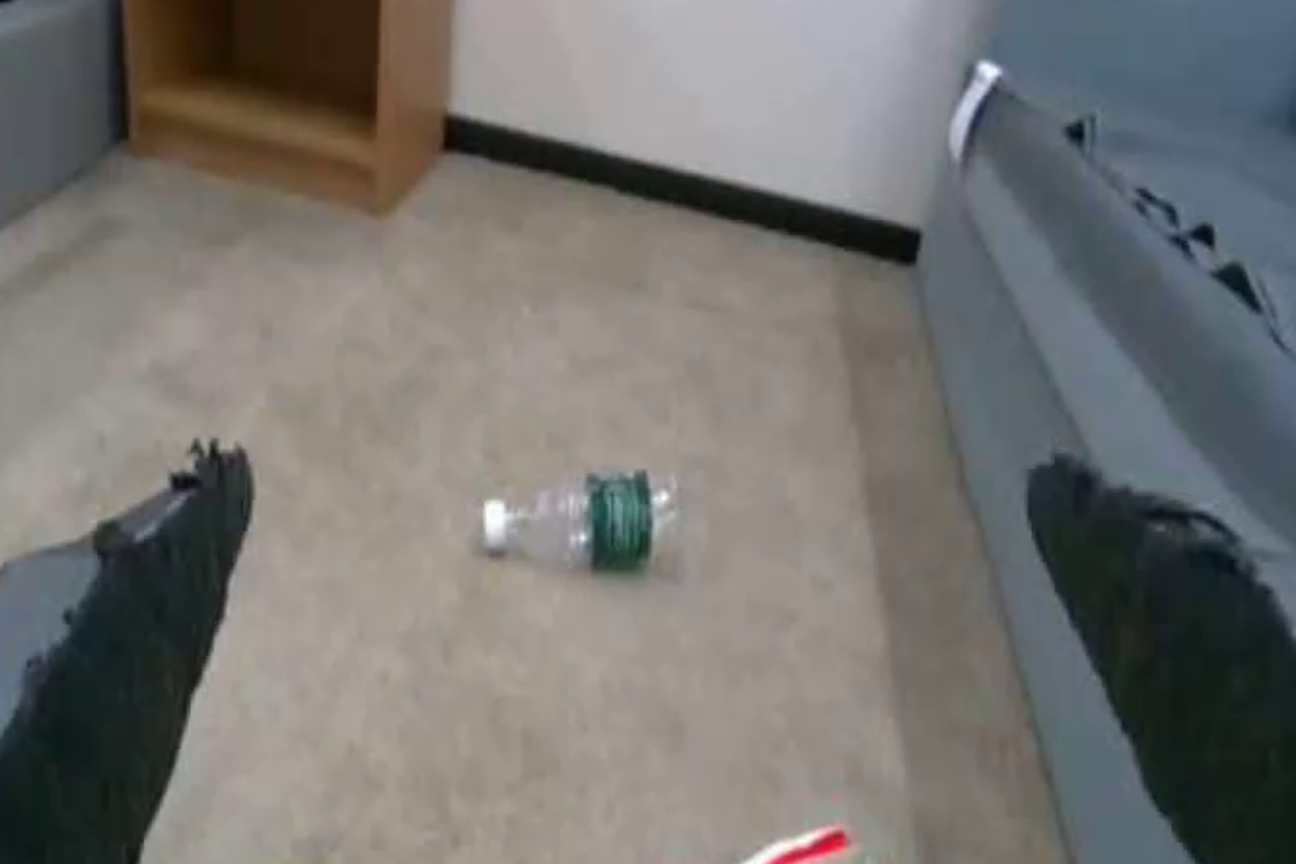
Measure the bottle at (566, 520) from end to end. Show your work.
Physical size ≈ 17.7 cm
Edges: (481, 520), (680, 520)
Size in pixels = 680 − 481 = 199 px
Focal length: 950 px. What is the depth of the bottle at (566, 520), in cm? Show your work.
Depth = focal length × physical size ÷ size in pixels = 950 × 17.7 ÷ 199 = 84.5 cm
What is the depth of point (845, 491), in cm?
102.0
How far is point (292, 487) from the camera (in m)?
0.871
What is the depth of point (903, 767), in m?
0.733
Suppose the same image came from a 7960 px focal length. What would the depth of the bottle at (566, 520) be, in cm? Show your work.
Depth = focal length × physical size ÷ size in pixels = 7960 × 17.7 ÷ 199 = 708.0 cm
